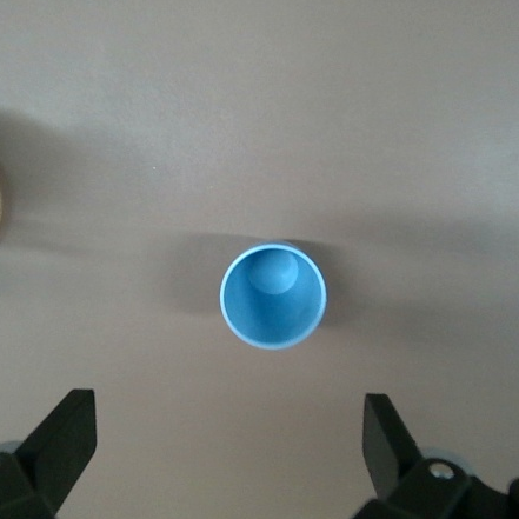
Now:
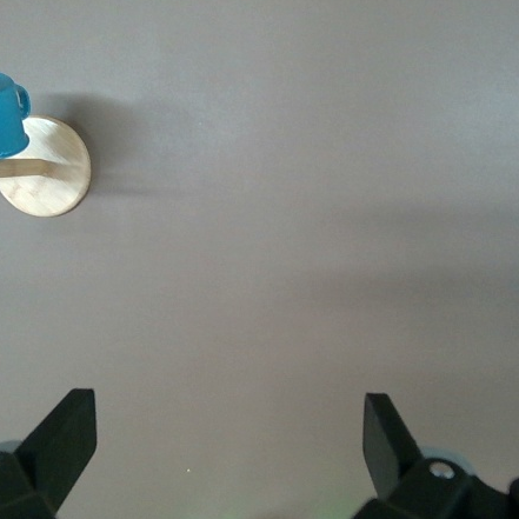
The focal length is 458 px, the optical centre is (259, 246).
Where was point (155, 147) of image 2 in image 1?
[92, 192]
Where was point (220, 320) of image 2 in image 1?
[159, 426]
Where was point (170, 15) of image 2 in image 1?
[127, 17]
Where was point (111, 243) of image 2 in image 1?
[20, 311]
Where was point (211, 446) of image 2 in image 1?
out of view
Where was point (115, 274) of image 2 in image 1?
[23, 353]
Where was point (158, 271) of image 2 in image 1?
[81, 354]
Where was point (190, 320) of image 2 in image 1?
[118, 422]
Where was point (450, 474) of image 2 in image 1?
on the gripper
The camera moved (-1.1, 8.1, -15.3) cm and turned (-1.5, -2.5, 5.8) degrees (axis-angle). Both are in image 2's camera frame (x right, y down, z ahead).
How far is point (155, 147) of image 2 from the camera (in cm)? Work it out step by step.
Match in image 1: (92, 192)
Lens distortion: small
Corrected for the turn = (92, 192) rotated by (1.5, 2.5, -5.8) degrees = (109, 197)
Shift in y = 197 - 147 = 50 px
Pixels from centre = 197 - 246 = -49 px
Depth = (focal length * move down - pixels from centre * move ahead) / shift = (458 * 8.1 - (-49) * (-15.3)) / 50 = (3709.8 - 749.7) / 50 = 2960.1 / 50 = 59.2 cm
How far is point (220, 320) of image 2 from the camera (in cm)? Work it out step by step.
Match in image 1: (159, 426)
Lens distortion: small
Corrected for the turn = (159, 426) rotated by (1.5, 2.5, -5.8) degrees = (198, 419)
Shift in y = 419 - 320 = 99 px
Pixels from centre = 419 - 246 = 173 px
Depth = (focal length * move down - pixels from centre * move ahead) / shift = (458 * 8.1 - 173 * (-15.3)) / 99 = (3709.8 - (-2646.9)) / 99 = 6356.7 / 99 = 64.2 cm
